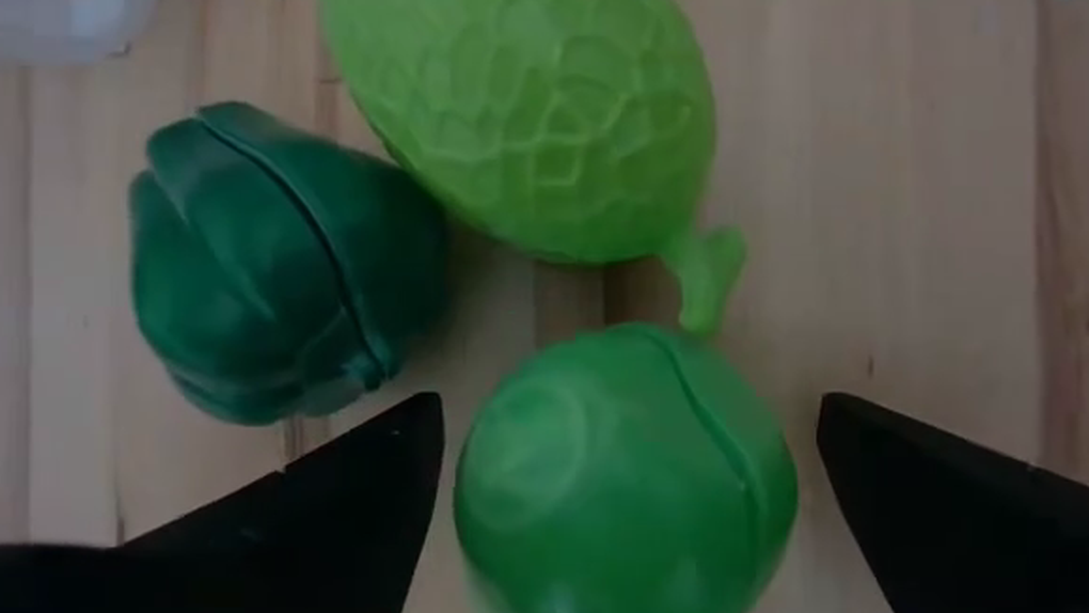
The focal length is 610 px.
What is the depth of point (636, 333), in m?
0.087
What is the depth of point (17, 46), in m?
0.131
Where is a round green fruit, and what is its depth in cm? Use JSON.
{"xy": [621, 484], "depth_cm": 7.5}
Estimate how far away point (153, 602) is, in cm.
4.4
